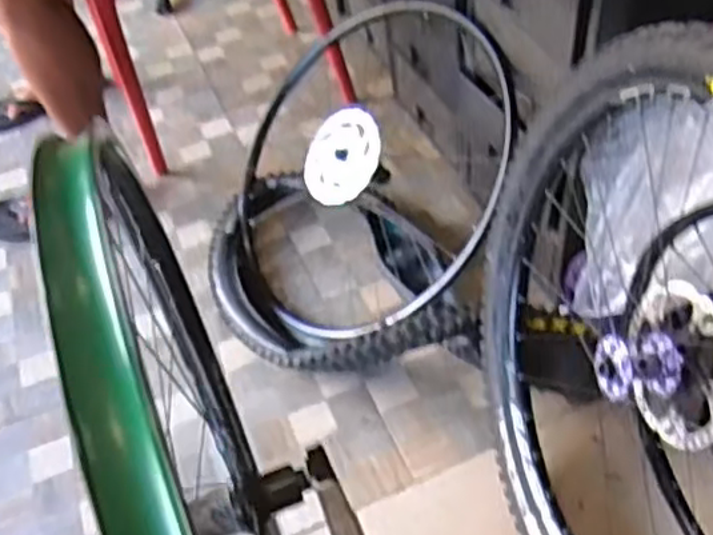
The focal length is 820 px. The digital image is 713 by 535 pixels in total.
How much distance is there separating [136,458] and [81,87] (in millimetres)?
1373

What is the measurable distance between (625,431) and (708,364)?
1.072 ft

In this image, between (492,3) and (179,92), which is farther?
(179,92)

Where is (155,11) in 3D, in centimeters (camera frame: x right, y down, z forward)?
(-57.6, -73.2, 234.2)

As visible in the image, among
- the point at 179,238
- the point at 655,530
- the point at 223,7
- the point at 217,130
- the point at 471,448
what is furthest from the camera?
the point at 223,7

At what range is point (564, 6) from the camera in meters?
1.025

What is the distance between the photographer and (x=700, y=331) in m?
0.836

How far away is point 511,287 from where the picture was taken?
1139mm

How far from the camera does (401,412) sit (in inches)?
50.51

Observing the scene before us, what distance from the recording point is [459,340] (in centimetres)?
129.5

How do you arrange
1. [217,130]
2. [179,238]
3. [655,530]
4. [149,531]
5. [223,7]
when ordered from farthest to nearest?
[223,7], [217,130], [179,238], [655,530], [149,531]

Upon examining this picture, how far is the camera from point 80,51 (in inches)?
61.21

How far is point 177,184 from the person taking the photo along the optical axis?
1.789 meters

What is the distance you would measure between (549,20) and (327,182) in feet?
1.509

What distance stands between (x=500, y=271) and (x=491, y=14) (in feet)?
1.353

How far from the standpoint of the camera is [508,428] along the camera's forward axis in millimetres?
1133

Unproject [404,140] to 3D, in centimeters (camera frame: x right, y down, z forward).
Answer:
(10.3, -27.2, 174.9)

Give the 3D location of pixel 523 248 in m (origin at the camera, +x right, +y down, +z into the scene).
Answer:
(0.230, -0.026, 1.124)

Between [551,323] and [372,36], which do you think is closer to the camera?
[551,323]

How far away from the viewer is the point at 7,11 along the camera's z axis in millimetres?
1414

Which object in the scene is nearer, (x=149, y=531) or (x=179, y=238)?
(x=149, y=531)

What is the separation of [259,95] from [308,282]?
0.675 m

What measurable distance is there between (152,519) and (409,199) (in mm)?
1338
